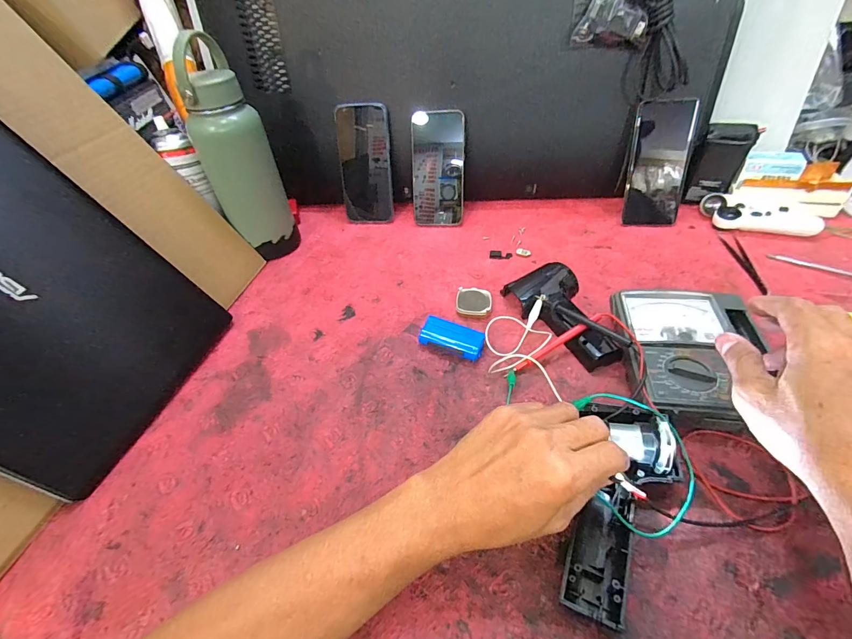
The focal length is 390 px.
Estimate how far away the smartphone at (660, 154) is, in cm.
53.7
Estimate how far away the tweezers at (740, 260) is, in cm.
47.9
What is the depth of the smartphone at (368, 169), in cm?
60.0
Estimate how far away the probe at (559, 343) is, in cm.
40.4
